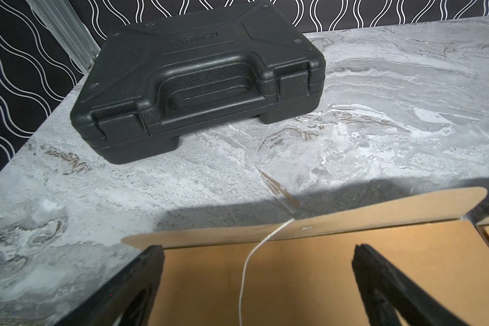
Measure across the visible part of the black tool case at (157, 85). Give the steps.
Actual span: about 21.6 cm
Opposite edges: (72, 108), (311, 44)
Span in pixels = sqrt((311 - 72)^2 + (108 - 44)^2) = 247 px
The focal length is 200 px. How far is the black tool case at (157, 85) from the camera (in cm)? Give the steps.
Distance from the camera = focal length * actual span / span in pixels = 200 * 21.6 / 247 = 17.5 cm
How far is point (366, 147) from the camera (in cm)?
19.7
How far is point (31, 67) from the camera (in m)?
0.28
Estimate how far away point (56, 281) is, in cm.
14.2
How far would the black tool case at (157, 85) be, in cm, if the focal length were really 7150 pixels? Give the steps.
Distance from the camera = focal length * actual span / span in pixels = 7150 * 21.6 / 247 = 625.3 cm
